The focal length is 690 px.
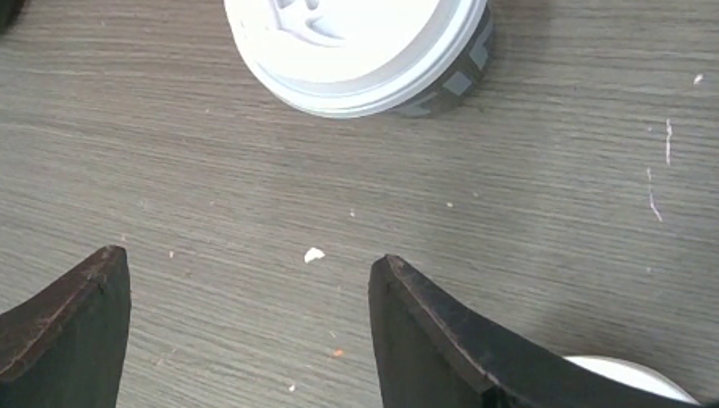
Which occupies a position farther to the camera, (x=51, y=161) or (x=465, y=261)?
(x=51, y=161)

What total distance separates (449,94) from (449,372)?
196 mm

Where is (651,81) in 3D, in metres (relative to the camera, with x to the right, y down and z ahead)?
(0.110, -0.047, 0.279)

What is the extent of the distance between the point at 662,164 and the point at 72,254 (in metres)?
0.303

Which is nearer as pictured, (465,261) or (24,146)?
(465,261)

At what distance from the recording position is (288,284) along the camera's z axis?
32.9 centimetres

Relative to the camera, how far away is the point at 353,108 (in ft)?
0.740

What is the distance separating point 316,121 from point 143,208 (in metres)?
0.111

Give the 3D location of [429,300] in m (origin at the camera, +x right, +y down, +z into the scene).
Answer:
(0.011, 0.016, 0.115)

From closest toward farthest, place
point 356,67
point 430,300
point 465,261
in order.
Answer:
point 430,300, point 356,67, point 465,261

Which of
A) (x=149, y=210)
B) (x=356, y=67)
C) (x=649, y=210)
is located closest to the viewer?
(x=356, y=67)

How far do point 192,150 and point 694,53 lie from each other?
22.9 centimetres

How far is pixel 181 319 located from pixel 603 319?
0.199 m

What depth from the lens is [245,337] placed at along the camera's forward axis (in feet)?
1.100

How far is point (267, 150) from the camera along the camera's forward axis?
33.9 cm

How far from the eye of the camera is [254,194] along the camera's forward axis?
339 mm

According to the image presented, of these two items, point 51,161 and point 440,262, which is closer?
point 440,262

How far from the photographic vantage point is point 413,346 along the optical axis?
0.363 ft

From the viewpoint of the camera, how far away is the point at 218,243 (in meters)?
0.345

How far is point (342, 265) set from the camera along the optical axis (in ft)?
1.049

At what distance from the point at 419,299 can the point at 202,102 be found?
0.267m

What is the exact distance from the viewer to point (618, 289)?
278 mm

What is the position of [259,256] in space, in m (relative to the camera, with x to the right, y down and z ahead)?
(-0.050, 0.026, 0.336)
